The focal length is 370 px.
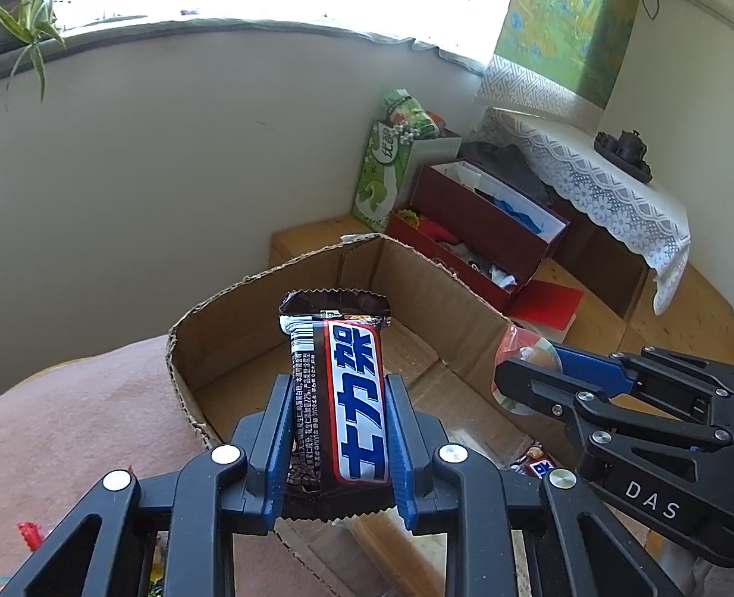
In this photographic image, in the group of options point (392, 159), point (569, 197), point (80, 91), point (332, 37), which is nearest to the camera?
point (80, 91)

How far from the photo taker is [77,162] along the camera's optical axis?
372 mm

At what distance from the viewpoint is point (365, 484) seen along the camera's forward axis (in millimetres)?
94

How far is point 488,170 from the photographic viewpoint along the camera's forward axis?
32.64 inches

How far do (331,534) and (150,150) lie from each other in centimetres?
54.9

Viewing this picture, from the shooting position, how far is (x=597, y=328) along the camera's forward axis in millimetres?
791

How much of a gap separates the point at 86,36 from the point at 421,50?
65.2 centimetres

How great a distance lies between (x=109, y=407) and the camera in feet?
0.572

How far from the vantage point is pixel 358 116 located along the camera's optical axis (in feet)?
2.264

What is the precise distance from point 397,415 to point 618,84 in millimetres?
2298

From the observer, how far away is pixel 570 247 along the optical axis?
1.223m

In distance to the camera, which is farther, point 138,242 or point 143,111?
point 138,242

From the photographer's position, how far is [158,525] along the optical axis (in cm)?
5.9

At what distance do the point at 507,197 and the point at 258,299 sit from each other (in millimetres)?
729

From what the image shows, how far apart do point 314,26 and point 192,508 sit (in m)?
0.661

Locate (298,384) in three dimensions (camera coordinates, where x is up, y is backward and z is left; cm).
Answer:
(-2.6, -10.8, 2.1)

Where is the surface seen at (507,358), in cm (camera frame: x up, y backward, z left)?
(-2.7, -15.7, -6.5)

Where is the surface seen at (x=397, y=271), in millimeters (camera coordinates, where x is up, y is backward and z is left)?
(19, -260, -21)

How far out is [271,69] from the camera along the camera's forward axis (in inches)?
19.74

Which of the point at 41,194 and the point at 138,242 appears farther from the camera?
the point at 138,242

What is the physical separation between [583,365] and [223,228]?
25.48 inches

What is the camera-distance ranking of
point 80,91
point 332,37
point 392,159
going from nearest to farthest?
point 80,91 < point 332,37 < point 392,159

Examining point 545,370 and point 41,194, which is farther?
point 41,194
